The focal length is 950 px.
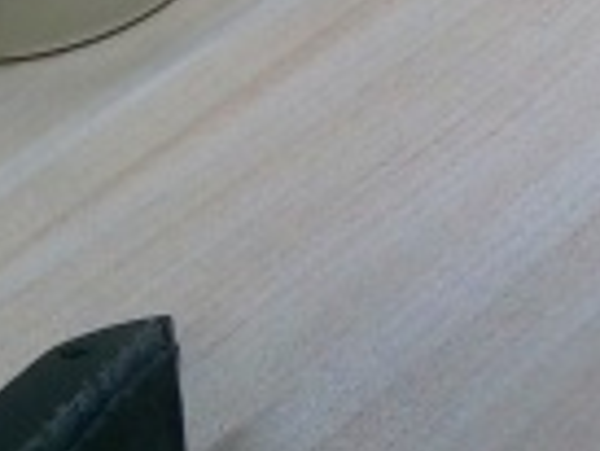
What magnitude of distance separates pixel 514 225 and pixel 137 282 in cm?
4.7

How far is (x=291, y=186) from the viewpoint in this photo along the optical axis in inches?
4.99

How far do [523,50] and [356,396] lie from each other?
5.6 cm

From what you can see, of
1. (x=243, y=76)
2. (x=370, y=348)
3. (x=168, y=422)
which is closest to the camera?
(x=168, y=422)

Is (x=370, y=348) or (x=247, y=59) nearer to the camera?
(x=370, y=348)

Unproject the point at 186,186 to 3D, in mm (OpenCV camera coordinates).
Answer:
(-14, -5, 129)

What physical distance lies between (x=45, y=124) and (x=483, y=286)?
0.210ft

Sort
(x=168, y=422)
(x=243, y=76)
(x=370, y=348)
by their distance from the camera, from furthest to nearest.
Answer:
(x=243, y=76) > (x=370, y=348) > (x=168, y=422)

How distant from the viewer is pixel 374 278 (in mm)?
117

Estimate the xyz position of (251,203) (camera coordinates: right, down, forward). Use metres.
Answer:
(-0.006, -0.003, 0.126)

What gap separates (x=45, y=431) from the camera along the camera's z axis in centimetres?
7.3

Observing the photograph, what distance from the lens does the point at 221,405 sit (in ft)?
0.366

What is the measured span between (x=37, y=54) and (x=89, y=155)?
19 mm

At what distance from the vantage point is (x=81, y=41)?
0.470 ft

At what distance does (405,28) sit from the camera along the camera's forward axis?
0.455 feet

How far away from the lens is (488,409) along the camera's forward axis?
0.346 ft

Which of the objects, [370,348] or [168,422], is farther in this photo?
[370,348]

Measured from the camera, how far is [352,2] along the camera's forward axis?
14.3 centimetres

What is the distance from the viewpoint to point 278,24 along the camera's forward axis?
14.3 cm

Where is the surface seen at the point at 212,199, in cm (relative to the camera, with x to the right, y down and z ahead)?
(-1.1, -0.3, 12.7)

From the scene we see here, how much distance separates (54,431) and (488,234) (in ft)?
0.205

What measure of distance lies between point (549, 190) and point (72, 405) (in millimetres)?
68
